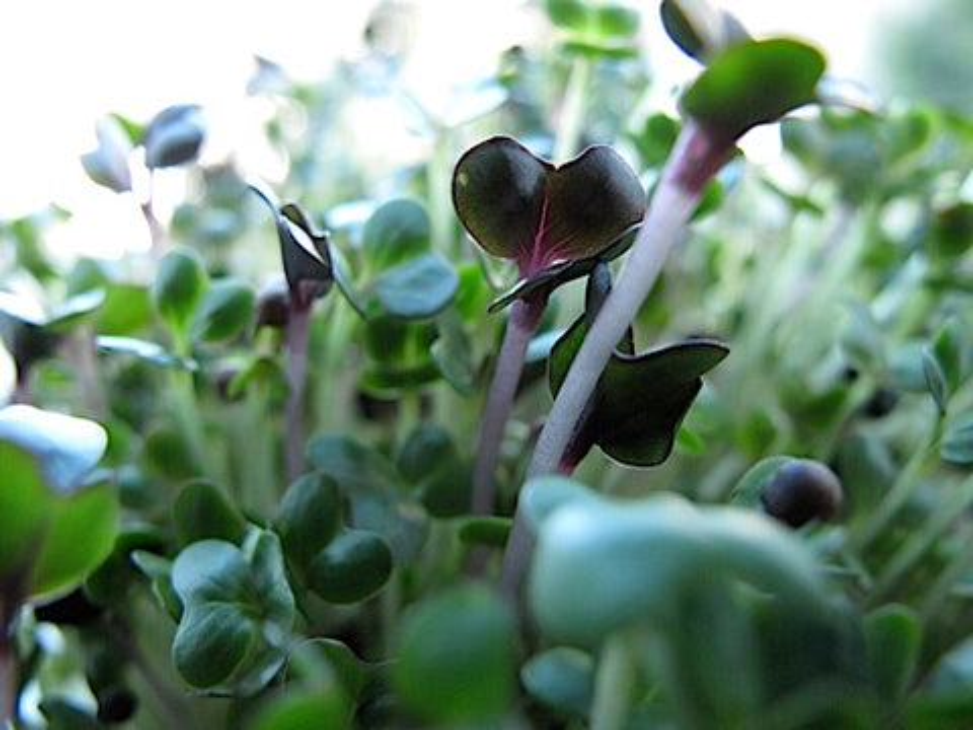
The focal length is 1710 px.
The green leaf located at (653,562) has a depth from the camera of 0.071 meters.
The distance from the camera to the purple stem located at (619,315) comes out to 0.099 meters.
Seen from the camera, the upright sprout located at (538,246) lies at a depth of 0.105 meters.
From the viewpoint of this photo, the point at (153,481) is 0.132 meters away.
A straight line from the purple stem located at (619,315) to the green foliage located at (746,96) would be 0.015 meters long.
